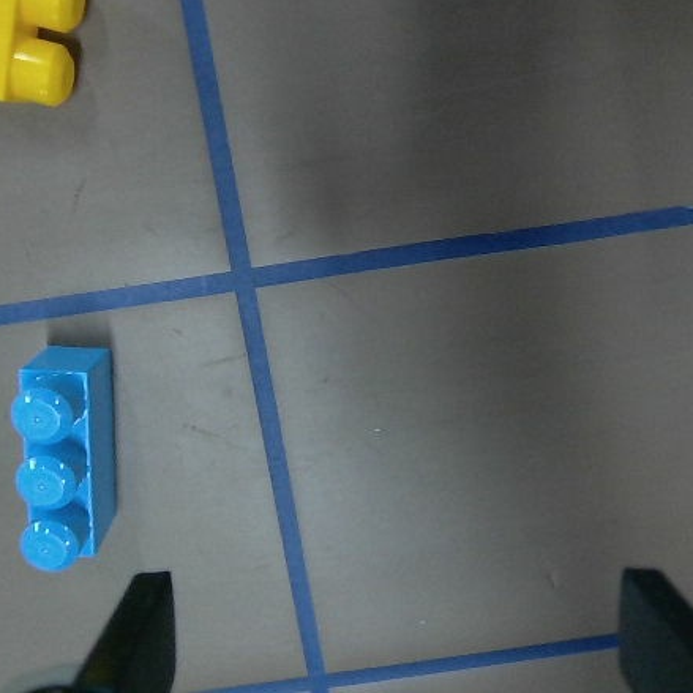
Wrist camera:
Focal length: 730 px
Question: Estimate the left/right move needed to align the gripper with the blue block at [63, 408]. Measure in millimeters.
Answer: 135 mm left, approximately.

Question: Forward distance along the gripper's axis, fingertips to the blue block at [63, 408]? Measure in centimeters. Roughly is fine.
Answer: 16 cm along the approach axis.

